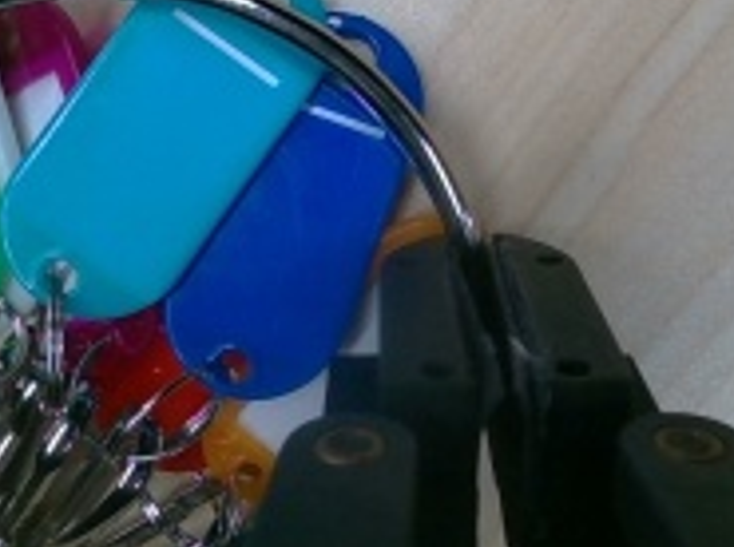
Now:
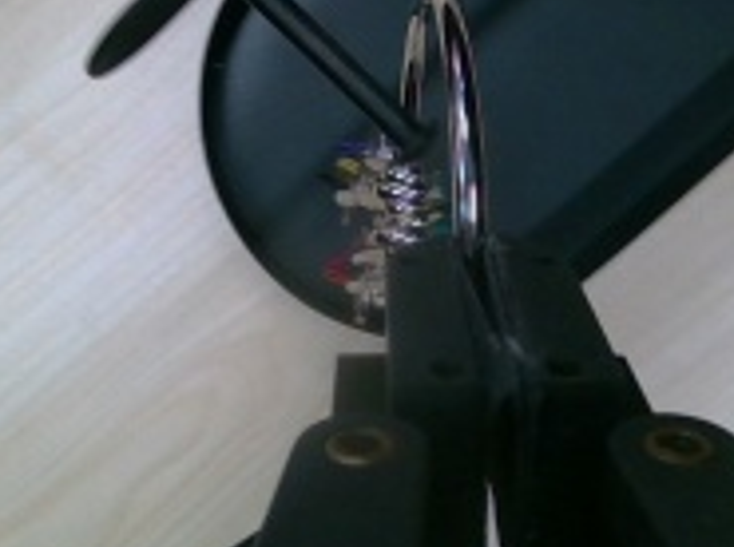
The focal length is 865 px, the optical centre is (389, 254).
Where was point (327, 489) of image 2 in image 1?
on the gripper
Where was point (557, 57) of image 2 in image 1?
out of view
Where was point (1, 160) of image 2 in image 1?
out of view
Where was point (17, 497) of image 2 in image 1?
out of view
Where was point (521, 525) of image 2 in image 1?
on the gripper
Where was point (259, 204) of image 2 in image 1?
out of view
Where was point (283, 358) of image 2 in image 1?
out of view
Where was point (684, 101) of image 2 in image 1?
out of view
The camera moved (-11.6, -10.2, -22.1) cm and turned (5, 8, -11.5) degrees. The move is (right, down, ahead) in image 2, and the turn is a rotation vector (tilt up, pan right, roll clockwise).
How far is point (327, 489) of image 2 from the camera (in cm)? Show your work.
In image 1: it moves with the camera, so can't triangulate
Estimated depth ≈ 6.7 cm
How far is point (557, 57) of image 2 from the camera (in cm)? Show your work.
In image 1: out of view, so can't triangulate
Estimated depth ≈ 30.6 cm
